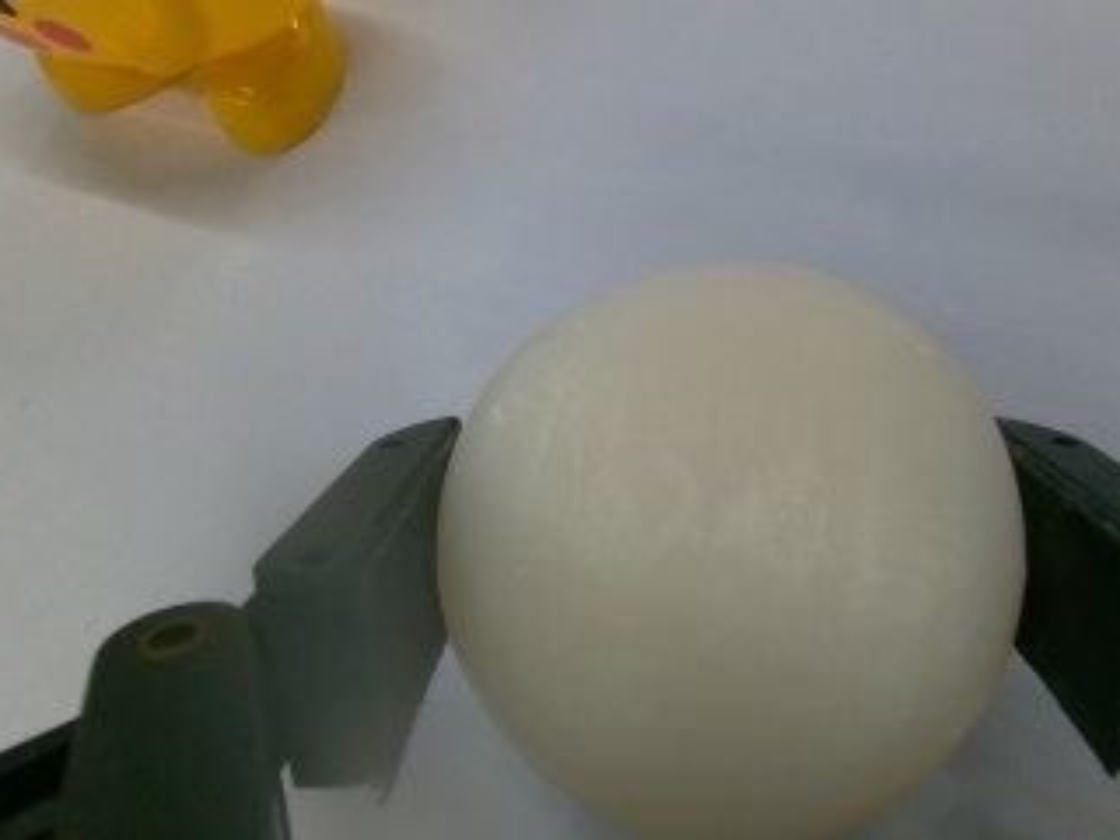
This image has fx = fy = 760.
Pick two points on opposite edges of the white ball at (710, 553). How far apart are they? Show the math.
Physical size ~ 6.0 cm
Edge pixels: (442, 553), (1020, 553)
Size in the image = 1020 - 442 = 578 px
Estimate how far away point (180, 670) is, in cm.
5.9
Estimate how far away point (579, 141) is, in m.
0.181
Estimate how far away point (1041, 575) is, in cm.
8.3
